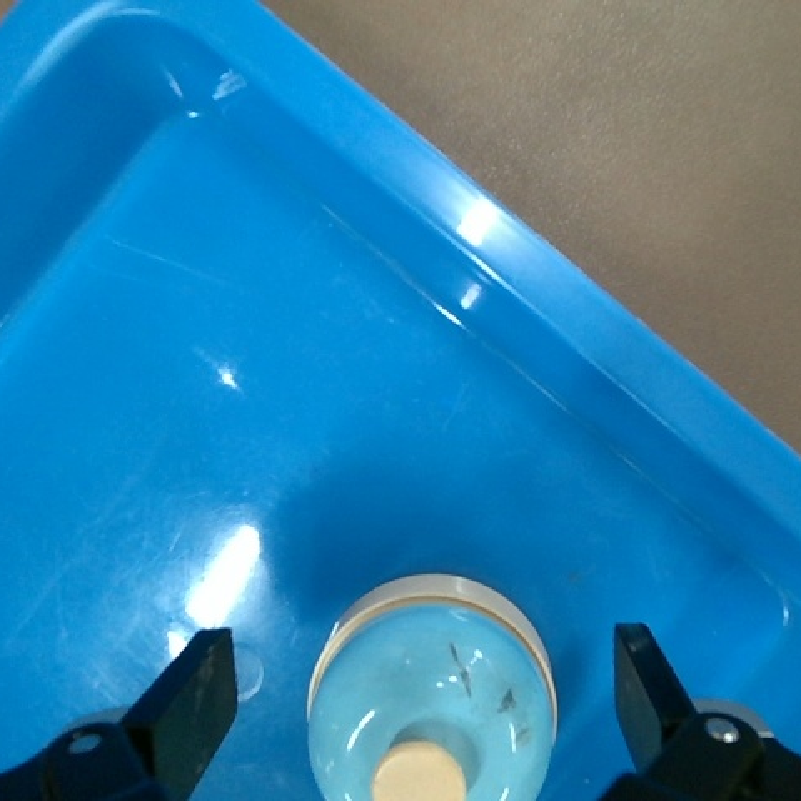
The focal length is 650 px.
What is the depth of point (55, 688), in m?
0.18
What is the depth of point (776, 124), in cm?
17.3
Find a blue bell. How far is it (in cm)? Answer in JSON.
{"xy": [433, 688], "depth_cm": 14.6}
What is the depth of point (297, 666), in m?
0.18
